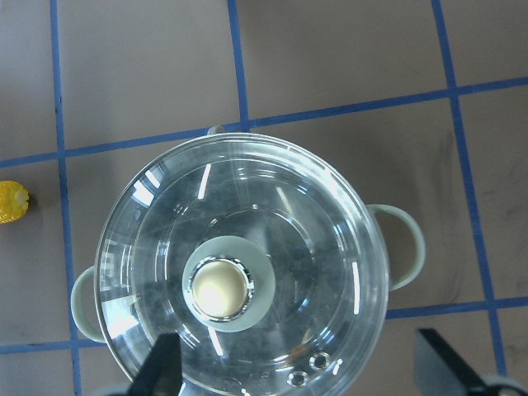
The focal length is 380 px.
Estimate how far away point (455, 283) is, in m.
0.424
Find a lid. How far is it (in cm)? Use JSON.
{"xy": [239, 245], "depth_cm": 29.0}
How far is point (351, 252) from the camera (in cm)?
32.1
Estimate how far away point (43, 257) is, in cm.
49.0
